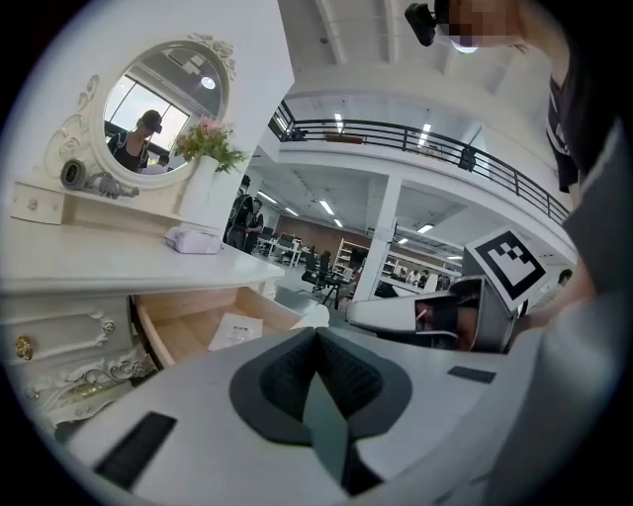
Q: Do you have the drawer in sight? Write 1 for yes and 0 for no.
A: 1
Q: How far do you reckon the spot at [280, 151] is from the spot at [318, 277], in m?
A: 2.88 meters or so.
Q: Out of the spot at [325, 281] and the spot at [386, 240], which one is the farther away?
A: the spot at [325, 281]
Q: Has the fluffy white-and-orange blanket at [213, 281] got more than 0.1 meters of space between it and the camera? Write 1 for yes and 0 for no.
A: This image doesn't seem to have a fluffy white-and-orange blanket in it.
